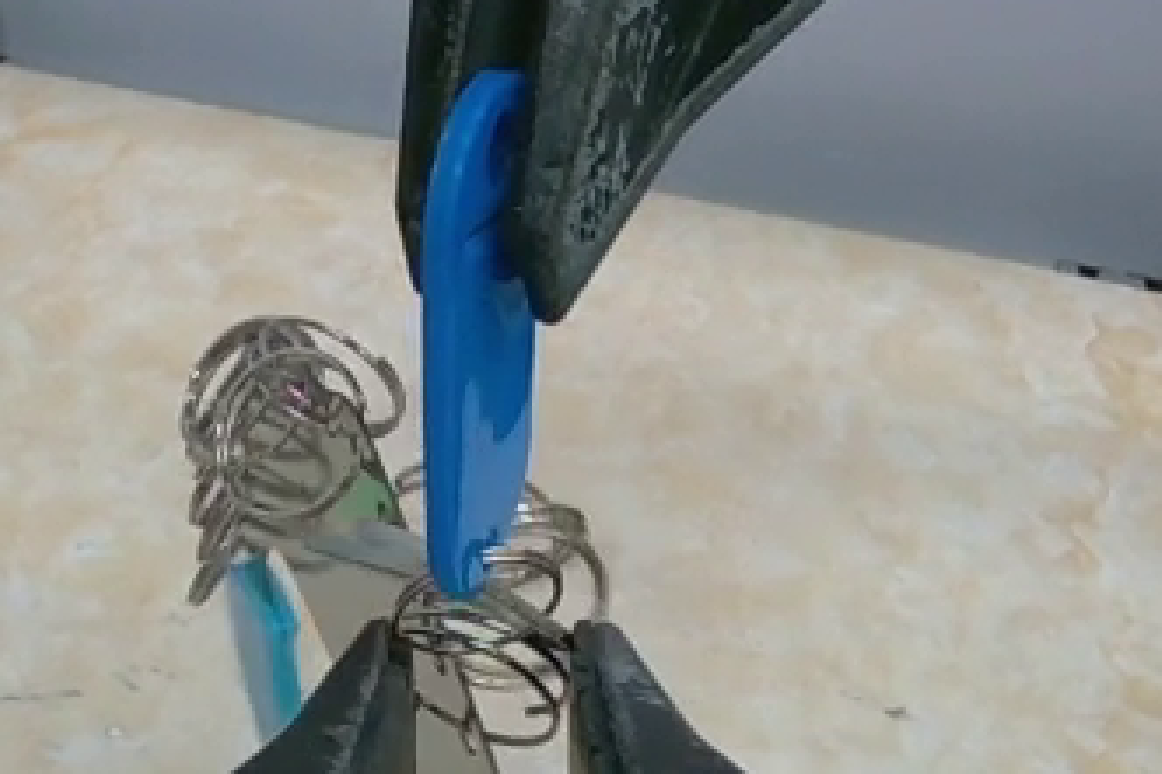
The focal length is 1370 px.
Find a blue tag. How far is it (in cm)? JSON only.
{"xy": [481, 330], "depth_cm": 11.2}
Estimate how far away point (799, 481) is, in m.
0.499
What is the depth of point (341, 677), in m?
0.126
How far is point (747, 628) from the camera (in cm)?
44.3
